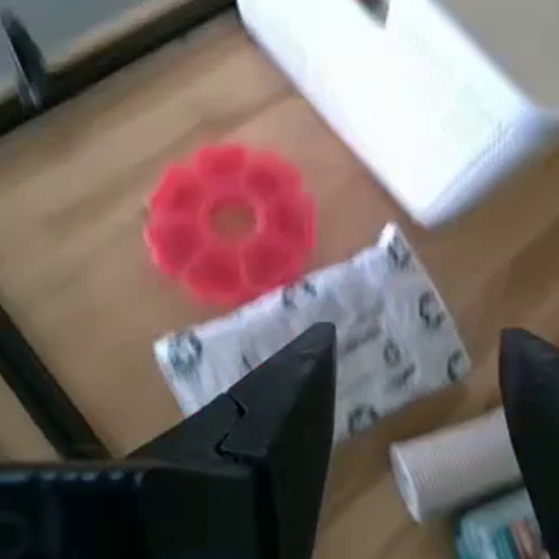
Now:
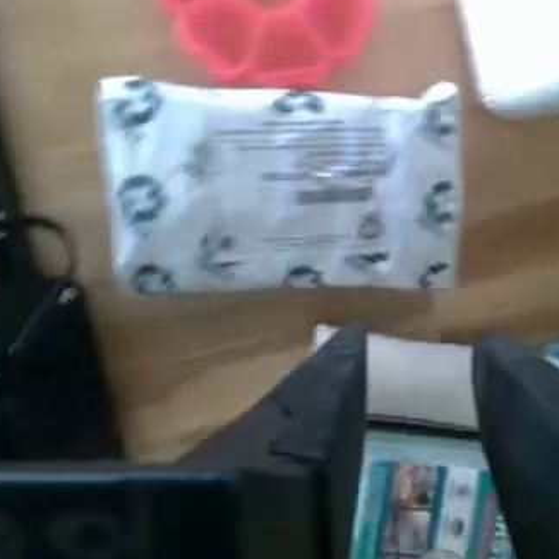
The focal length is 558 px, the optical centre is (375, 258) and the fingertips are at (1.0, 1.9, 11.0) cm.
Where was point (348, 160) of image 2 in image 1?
[351, 314]
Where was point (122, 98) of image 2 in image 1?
[175, 353]
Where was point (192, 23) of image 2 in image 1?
[191, 276]
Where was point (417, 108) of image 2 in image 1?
[380, 252]
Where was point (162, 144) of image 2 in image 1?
[216, 371]
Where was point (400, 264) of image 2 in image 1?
[426, 369]
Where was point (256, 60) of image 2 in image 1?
[248, 279]
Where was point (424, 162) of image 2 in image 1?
[403, 287]
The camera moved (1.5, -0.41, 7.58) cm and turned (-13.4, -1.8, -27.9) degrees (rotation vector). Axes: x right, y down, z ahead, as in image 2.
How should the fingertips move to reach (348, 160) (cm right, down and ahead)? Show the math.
Same point in image 1: (351, 314)
Lens distortion: small
With the camera's turn undone = (351, 314) rotated by (13.4, 1.8, 27.9) degrees = (376, 174)
Parallax in x = 376 − 348 = 28 px
Pixels from centre = 376 − 375 = 1 px
Depth = (focal length × move right − pixels from centre × move ahead) ÷ parallax = (558 × 1.5 − 1 × 7.58) ÷ 28 = (837 − 7.58) ÷ 28 = 829.42 ÷ 28 = 29.6 cm
Right of the camera = (x − centre x) × depth ÷ focal length = (348 − 375) × 29.6 ÷ 558 = -1.4 cm
Down from the camera = (y − centre y) × depth ÷ focal length = (160 − 258) × 29.6 ÷ 558 = -5.2 cm
Offset = (right, down, depth) − fingertips = (-1.4, -5.2, 29.6) − (1.0, 1.9, 11.0) = (-2.4, -7.1, 18.6) cm
If I closed now, would that point be between the fingertips? no
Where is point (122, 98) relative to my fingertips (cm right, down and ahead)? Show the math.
Same point in image 1: (175, 353)
Lens distortion: small
With the camera's turn undone = (175, 353) rotated by (13.4, 1.8, 27.9) degrees = (203, 126)
Parallax in x = 203 − 122 = 81 px
Pixels from centre = 203 − 375 = -172 px
Depth = (focal length × move right − pixels from centre × move ahead) ÷ parallax = (558 × 1.5 − (-172) × 7.58) ÷ 81 = (837 − (-1303.76)) ÷ 81 = 2140.76 ÷ 81 = 26.4 cm
Right of the camera ≈ -12.1 cm
Down from the camera ≈ -7.7 cm
Offset = (right, down, depth) − fingertips = (-12.1, -7.7, 26.4) − (1.0, 1.9, 11.0) = (-13.1, -9.6, 15.4) cm
If I closed now, would that point be between the fingertips? no
